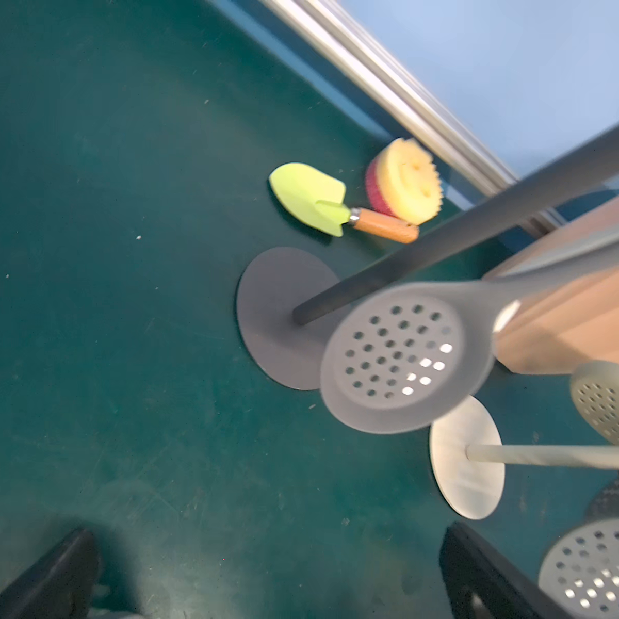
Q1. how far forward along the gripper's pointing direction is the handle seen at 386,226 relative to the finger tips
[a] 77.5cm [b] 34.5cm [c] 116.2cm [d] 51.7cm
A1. [b] 34.5cm

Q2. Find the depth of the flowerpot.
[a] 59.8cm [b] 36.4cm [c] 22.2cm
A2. [b] 36.4cm

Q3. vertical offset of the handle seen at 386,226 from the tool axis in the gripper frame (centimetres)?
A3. up by 1.2cm

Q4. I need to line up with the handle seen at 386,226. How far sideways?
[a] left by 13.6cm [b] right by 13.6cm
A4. [b] right by 13.6cm

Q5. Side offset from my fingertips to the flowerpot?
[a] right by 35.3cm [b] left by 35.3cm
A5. [a] right by 35.3cm

